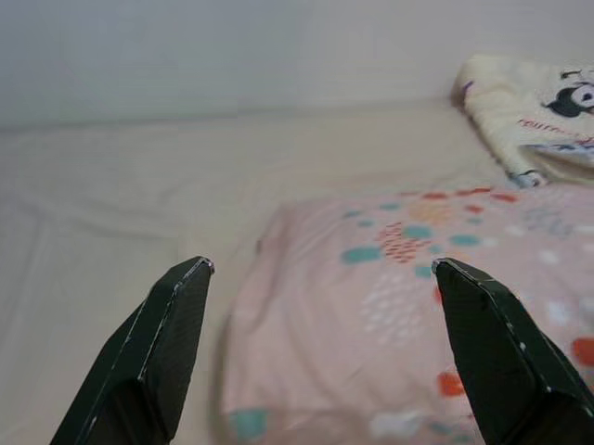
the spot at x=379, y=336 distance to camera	336 mm
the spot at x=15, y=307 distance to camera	538 mm
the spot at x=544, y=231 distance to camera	390 mm
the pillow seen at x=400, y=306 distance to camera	347 mm
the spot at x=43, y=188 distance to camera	756 mm
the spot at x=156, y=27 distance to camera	797 mm
